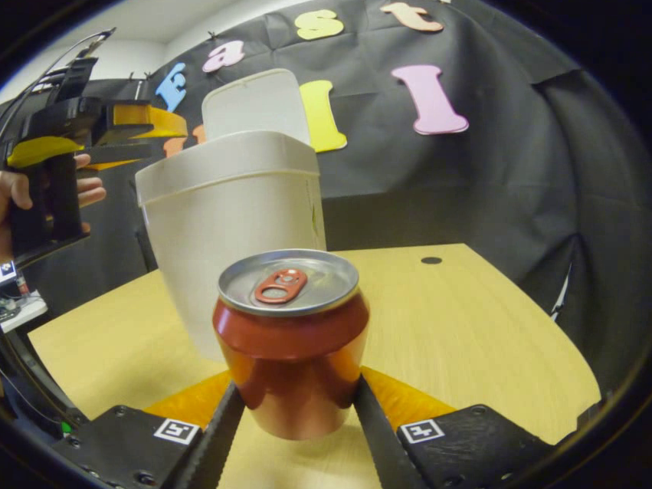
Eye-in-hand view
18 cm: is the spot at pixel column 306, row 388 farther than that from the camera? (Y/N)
N
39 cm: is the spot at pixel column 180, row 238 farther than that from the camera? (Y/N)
N
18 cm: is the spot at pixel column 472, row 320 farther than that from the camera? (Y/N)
Y
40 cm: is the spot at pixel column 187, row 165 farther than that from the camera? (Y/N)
N
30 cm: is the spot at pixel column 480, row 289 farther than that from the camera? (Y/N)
Y
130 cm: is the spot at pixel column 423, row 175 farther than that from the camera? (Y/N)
N
